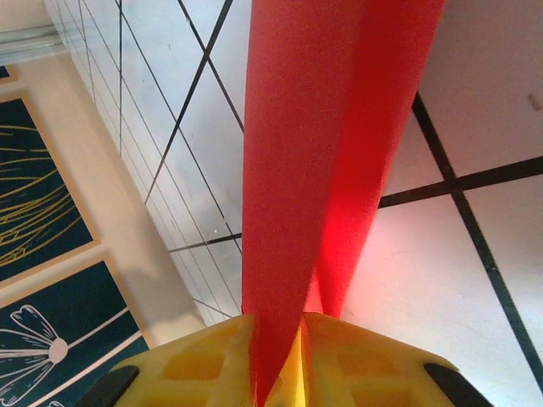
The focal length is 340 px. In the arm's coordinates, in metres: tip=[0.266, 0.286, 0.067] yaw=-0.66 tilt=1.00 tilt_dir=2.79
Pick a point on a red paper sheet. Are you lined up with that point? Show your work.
Red paper sheet: pixel (334, 71)
Going straight down, the gripper lands at: (407, 245)
Offset right in the image ≈ -0.024 m
Offset up in the image ≈ 0.056 m
Image right, in the arm's axes = (cos(yaw), sin(yaw)) = (cos(-0.66), sin(-0.66)) = (0.790, -0.613)
Image up, in the arm's axes = (-sin(yaw), cos(yaw)) = (0.613, 0.790)
Move = offset right * image right + offset up * image up = -0.024 * (0.790, -0.613) + 0.056 * (0.613, 0.790) = (0.015, 0.059) m
Goal = tip + move = (0.266, 0.286) + (0.015, 0.059) = (0.281, 0.345) m
Distance to move = sqrt(0.015^2 + 0.059^2) = 0.061 m
Lined up (within 0.02 m)? 0.061 >= 0.02, so no
